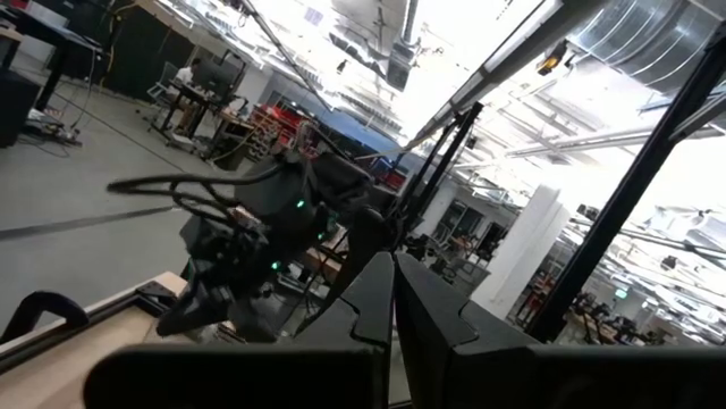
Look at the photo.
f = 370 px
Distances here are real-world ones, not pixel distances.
need distance the spot at [380, 64] to the spot at [601, 292] Approximately 14.0 feet
need distance the spot at [535, 172] to the spot at [339, 74] Approximately 10.1 feet
need distance the spot at [102, 197] to the spot at [135, 78] Approximately 9.4 feet
